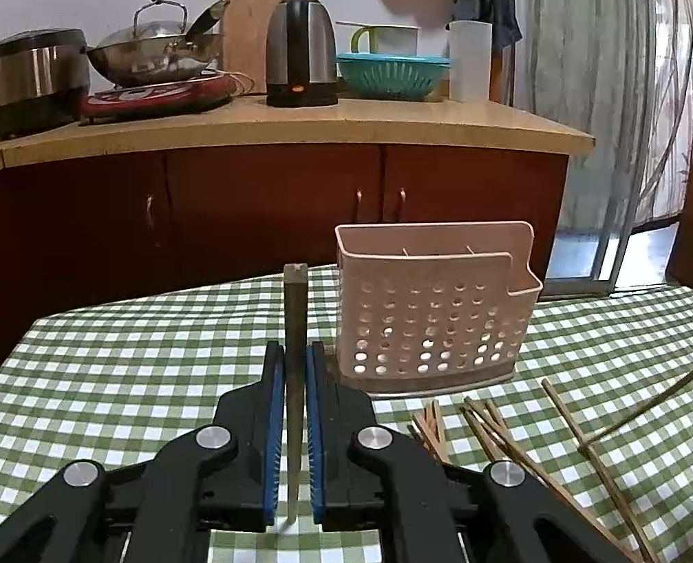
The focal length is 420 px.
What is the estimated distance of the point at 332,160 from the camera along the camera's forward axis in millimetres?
674

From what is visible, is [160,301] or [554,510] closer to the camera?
[554,510]

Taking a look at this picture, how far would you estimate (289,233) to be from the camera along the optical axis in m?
0.732

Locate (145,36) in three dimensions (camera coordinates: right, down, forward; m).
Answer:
(-0.385, -0.482, 0.663)

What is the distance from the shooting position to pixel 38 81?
2.139ft

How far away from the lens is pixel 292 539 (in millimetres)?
254

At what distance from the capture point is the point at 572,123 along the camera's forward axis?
1.485m

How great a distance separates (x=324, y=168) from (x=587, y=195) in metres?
1.446

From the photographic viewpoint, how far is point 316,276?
611 mm

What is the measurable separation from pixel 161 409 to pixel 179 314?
16.9 centimetres

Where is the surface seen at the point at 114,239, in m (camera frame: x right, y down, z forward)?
(-0.431, -0.074, 0.705)

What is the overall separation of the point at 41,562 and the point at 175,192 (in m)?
0.710

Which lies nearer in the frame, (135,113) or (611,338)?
(611,338)

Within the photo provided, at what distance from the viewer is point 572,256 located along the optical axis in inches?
67.84

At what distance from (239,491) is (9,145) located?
87.6 cm

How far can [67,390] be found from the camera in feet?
1.149
